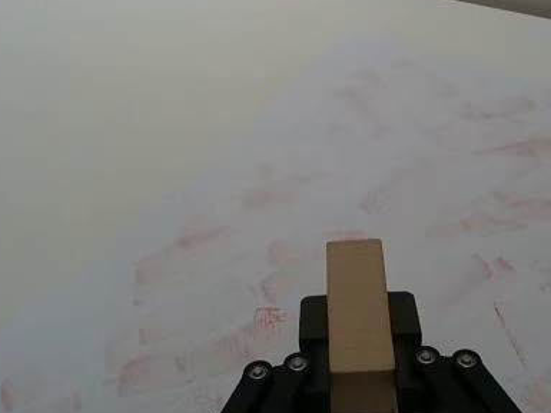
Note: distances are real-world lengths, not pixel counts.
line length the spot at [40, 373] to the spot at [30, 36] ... 206 millimetres
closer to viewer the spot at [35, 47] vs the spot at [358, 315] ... The spot at [358, 315]
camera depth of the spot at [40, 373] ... 206 millimetres
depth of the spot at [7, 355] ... 212 millimetres
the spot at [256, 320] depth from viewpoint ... 209 millimetres
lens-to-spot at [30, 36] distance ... 330 millimetres
